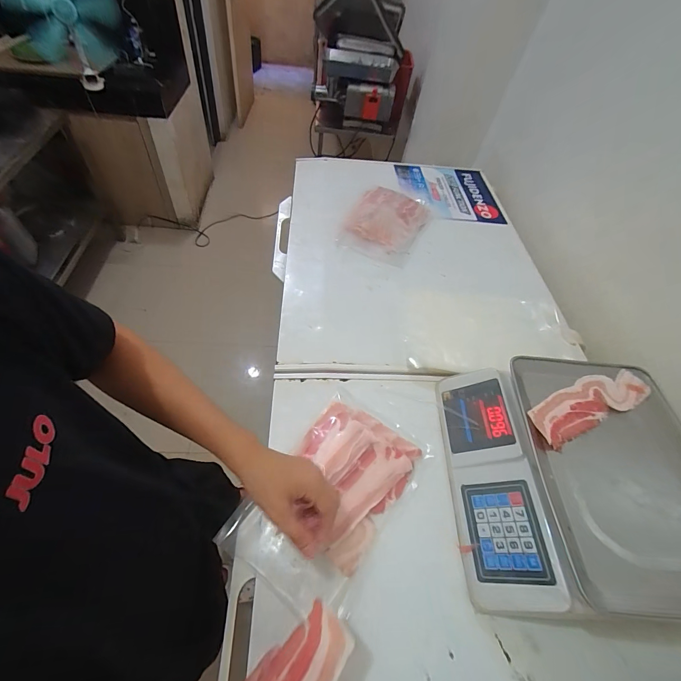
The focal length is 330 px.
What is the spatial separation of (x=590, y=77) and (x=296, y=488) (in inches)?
61.78

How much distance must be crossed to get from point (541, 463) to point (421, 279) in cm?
46.0

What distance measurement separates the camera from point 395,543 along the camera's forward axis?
0.488 metres

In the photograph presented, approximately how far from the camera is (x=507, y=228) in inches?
36.98

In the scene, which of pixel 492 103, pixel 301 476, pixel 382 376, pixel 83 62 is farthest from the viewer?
pixel 83 62

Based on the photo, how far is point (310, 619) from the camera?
359mm

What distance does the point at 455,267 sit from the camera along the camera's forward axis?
2.715ft

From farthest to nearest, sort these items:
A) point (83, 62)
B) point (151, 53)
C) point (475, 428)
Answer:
point (151, 53)
point (83, 62)
point (475, 428)

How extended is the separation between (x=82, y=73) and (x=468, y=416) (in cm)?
226.5

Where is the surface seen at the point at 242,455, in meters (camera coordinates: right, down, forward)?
(-0.122, 0.140, 0.403)

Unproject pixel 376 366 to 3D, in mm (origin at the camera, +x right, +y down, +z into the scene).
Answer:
(68, 49, 647)

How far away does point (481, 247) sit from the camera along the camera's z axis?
86.9 cm

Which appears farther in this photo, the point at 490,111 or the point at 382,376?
the point at 490,111

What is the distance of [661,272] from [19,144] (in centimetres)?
218.8

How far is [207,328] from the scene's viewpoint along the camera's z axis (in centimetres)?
233.1

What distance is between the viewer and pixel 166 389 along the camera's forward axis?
16.10 inches

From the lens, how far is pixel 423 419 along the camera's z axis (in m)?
0.593

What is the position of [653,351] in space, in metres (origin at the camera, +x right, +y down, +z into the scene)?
(0.620, 0.018, 0.685)

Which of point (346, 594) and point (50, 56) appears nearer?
point (346, 594)

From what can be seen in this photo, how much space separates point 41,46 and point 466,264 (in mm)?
2321

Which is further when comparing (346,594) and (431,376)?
(431,376)

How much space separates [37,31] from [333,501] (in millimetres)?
2508

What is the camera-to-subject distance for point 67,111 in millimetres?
1594
